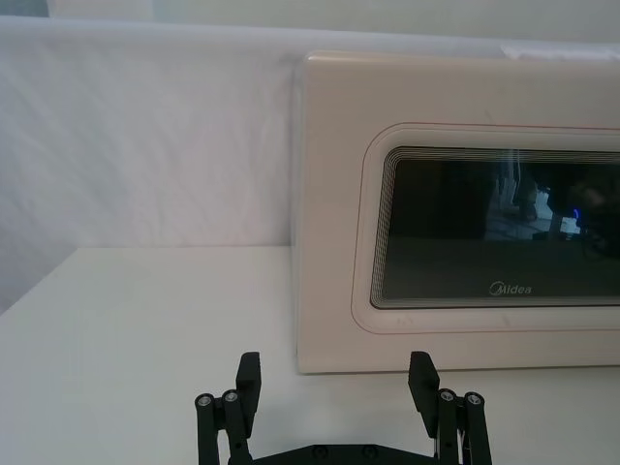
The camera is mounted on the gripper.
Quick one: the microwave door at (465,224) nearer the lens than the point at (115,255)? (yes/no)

Yes

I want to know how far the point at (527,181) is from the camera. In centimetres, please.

Approx. 27 centimetres

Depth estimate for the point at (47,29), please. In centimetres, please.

Approx. 44 centimetres

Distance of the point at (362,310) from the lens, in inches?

Approx. 12 inches

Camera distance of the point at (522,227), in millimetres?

Approx. 282 millimetres

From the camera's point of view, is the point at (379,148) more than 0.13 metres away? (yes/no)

Yes

